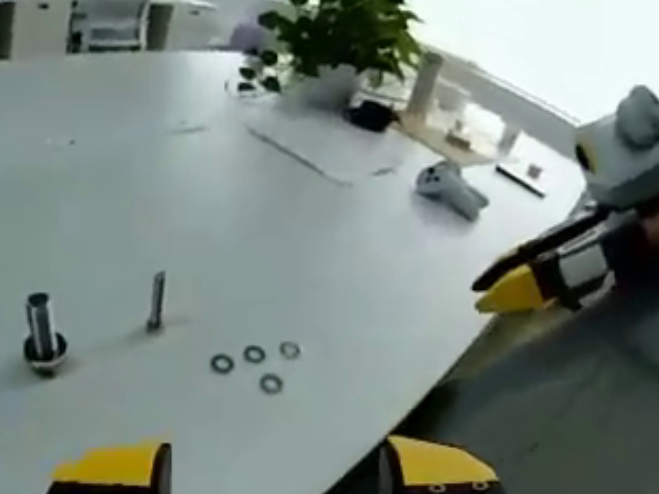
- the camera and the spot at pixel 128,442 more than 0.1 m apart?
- yep
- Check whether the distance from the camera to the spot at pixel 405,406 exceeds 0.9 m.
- nope
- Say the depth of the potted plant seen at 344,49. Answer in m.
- about 1.066 m
